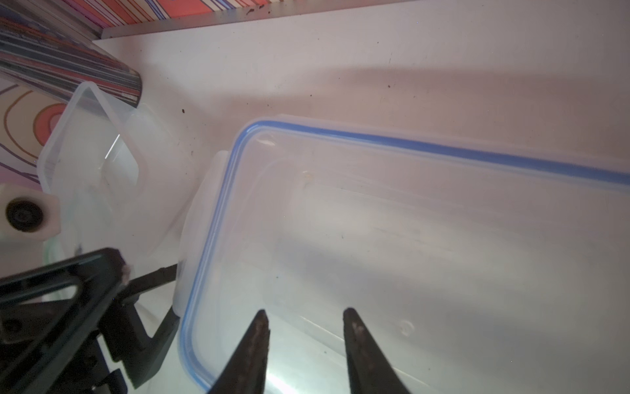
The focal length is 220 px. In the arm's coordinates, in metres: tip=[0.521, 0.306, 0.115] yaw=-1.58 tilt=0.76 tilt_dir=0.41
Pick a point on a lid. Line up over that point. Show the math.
Lid: at (471, 248)
Where the gripper would land: (347, 287)
Offset right in the image ≈ 0.090 m
Offset up in the image ≈ 0.031 m
Image right, in the arm's axes = (cos(yaw), sin(yaw)) = (cos(-1.58), sin(-1.58)) = (-0.009, -1.000)
Image up, in the arm's axes = (-sin(yaw), cos(yaw)) = (1.000, -0.009)
Move = offset right · image right + offset up · image up = 0.090 · (-0.009, -1.000) + 0.031 · (1.000, -0.009) = (0.030, -0.090) m
Goal = tip + move = (0.521, 0.306) + (0.030, -0.090) = (0.551, 0.216) m
Length of the move = √(0.030² + (-0.090)²) = 0.095 m
Lined up before moving (within 0.02 m)? 0.095 ≥ 0.02, so no
